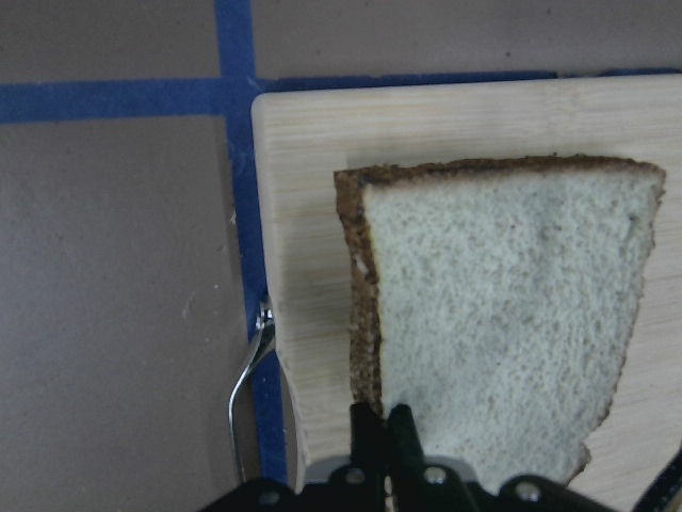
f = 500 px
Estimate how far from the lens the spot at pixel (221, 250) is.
Approximately 0.156m.
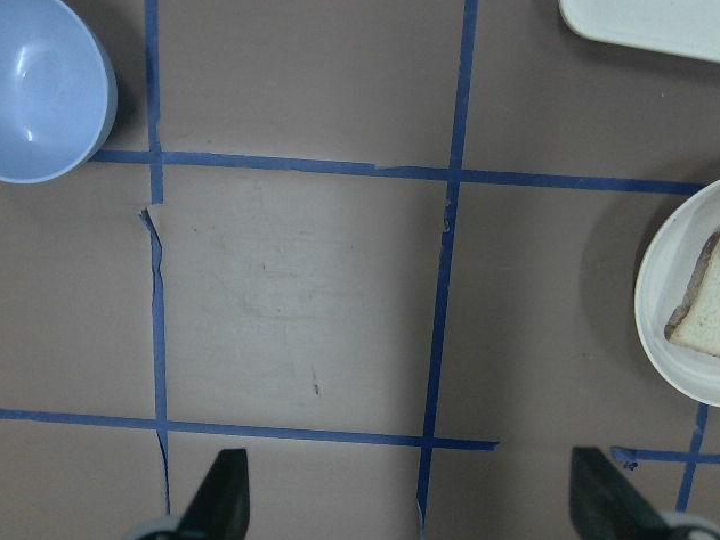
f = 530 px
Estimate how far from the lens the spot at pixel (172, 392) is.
Approximately 0.470m.
